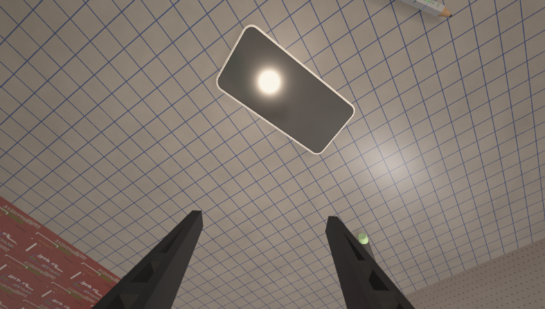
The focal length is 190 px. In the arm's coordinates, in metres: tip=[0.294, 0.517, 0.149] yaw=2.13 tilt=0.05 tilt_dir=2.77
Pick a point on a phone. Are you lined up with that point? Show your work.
Phone: at (283, 91)
Going straight down, the gripper lands at: (264, 139)
Error right in the image ~ 0.017 m
Error up in the image ~ 0.057 m
Image right, in the arm's axes = (cos(yaw), sin(yaw)) = (cos(2.13), sin(2.13)) = (-0.531, 0.848)
Image up, in the arm's axes = (-sin(yaw), cos(yaw)) = (-0.848, -0.531)
Move = error right * image right + error up * image up = 0.017 * (-0.531, 0.848) + 0.057 * (-0.848, -0.531) = (-0.057, -0.016) m
New position = tip + move = (0.294, 0.517) + (-0.057, -0.016) = (0.237, 0.501) m
Length of the move = sqrt((-0.057)**2 + (-0.016)**2) = 0.059 m
Lined up (within 0.02 m)? 0.059 >= 0.02, so no
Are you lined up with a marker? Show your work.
Marker: at (366, 244)
Going straight down, the gripper lands at: (264, 139)
Error right in the image ~ 0.158 m
Error up in the image ~ -0.153 m
Image right, in the arm's axes = (cos(yaw), sin(yaw)) = (cos(2.13), sin(2.13)) = (-0.531, 0.848)
Image up, in the arm's axes = (-sin(yaw), cos(yaw)) = (-0.848, -0.531)
Move = error right * image right + error up * image up = 0.158 * (-0.531, 0.848) + (-0.153) * (-0.848, -0.531) = (0.046, 0.215) m
New position = tip + move = (0.294, 0.517) + (0.046, 0.215) = (0.340, 0.732) m
Length of the move = sqrt(0.046**2 + 0.215**2) = 0.220 m
Lined up (within 0.02 m)? 0.220 >= 0.02, so no
